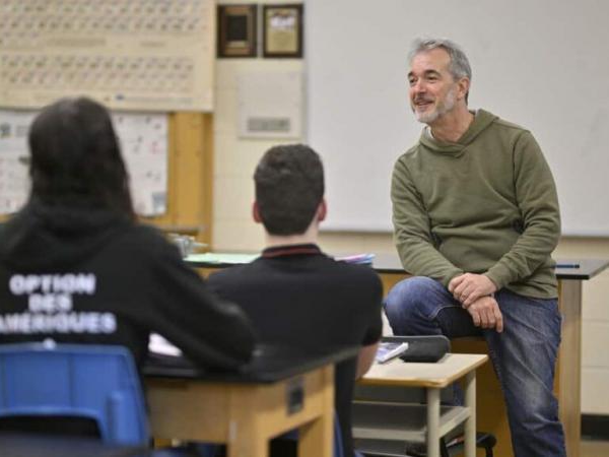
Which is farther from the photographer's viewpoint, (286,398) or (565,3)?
(565,3)

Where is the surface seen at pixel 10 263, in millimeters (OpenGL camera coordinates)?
(-556, -66, -2332)

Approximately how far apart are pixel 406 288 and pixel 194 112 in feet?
7.37

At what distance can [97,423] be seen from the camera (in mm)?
2229

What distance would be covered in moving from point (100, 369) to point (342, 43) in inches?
150

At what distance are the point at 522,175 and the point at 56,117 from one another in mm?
2127

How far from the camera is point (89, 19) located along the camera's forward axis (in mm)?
6043

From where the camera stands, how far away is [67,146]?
89.7 inches

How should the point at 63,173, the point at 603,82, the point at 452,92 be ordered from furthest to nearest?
the point at 603,82 → the point at 452,92 → the point at 63,173

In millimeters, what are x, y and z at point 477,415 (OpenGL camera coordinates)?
(610, -660, -4340)

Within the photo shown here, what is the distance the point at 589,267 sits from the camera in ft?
14.3

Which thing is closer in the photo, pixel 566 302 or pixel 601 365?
pixel 566 302

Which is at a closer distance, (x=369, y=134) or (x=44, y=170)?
(x=44, y=170)

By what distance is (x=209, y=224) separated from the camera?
19.8 ft

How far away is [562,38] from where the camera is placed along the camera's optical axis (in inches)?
219

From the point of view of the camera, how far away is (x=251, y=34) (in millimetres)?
5914

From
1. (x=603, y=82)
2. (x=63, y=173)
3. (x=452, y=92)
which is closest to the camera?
(x=63, y=173)

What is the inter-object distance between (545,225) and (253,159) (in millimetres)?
2253

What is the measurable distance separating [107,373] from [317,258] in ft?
2.32

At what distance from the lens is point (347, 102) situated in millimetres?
5812

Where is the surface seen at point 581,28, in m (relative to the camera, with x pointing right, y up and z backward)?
(1.24, 0.90, -5.53)

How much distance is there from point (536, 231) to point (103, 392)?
2.14m

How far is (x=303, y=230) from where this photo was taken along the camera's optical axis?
2738 mm
